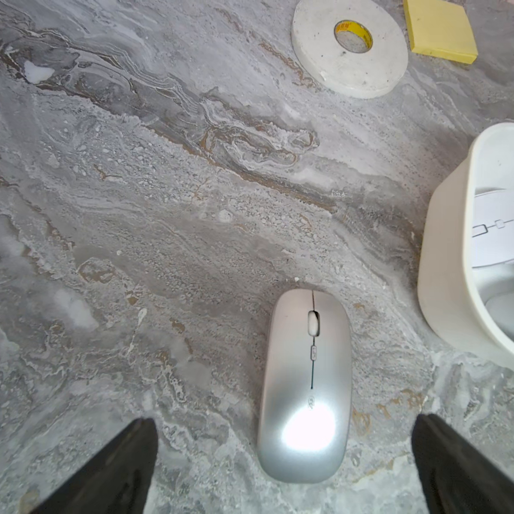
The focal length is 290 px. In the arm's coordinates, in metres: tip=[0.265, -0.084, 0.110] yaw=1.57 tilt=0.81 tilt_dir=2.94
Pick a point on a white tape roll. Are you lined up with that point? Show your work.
White tape roll: at (316, 54)
Where the gripper would land if it went straight down: (257, 399)
Gap right in the image ≈ 0.048 m
Gap up in the image ≈ 0.277 m
Image right, in the arm's axes = (cos(yaw), sin(yaw)) = (cos(1.57), sin(1.57)) = (0.001, 1.000)
Image up, in the arm's axes = (-sin(yaw), cos(yaw)) = (-1.000, 0.001)
Move = gap right × image right + gap up × image up = 0.048 × (0.001, 1.000) + 0.277 × (-1.000, 0.001) = (-0.277, 0.048) m
New position = tip + move = (0.265, -0.084) + (-0.277, 0.048) = (-0.012, -0.036) m
Length of the move = √((-0.277)² + 0.048²) = 0.281 m
Lined up (within 0.02 m)? 0.281 ≥ 0.02, so no
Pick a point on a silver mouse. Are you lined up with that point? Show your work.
Silver mouse: at (306, 382)
Where the gripper would land if it went straight down: (257, 399)
Gap right in the image ≈ 0.027 m
Gap up in the image ≈ 0.009 m
Image right, in the arm's axes = (cos(yaw), sin(yaw)) = (cos(1.57), sin(1.57)) = (0.001, 1.000)
Image up, in the arm's axes = (-sin(yaw), cos(yaw)) = (-1.000, 0.001)
Move = gap right × image right + gap up × image up = 0.027 × (0.001, 1.000) + 0.009 × (-1.000, 0.001) = (-0.009, 0.027) m
New position = tip + move = (0.265, -0.084) + (-0.009, 0.027) = (0.256, -0.057) m
Length of the move = √((-0.009)² + 0.027²) = 0.028 m
Lined up (within 0.02 m)? 0.028 ≥ 0.02, so no
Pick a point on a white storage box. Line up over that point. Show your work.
White storage box: at (447, 267)
Where the gripper would land if it went straight down: (257, 399)
Gap right in the image ≈ 0.119 m
Gap up in the image ≈ 0.074 m
Image right, in the arm's axes = (cos(yaw), sin(yaw)) = (cos(1.57), sin(1.57)) = (0.001, 1.000)
Image up, in the arm's axes = (-sin(yaw), cos(yaw)) = (-1.000, 0.001)
Move = gap right × image right + gap up × image up = 0.119 × (0.001, 1.000) + 0.074 × (-1.000, 0.001) = (-0.074, 0.119) m
New position = tip + move = (0.265, -0.084) + (-0.074, 0.119) = (0.191, 0.035) m
Length of the move = √((-0.074)² + 0.119²) = 0.140 m
Lined up before the move (within 0.02 m)? 0.140 ≥ 0.02, so no
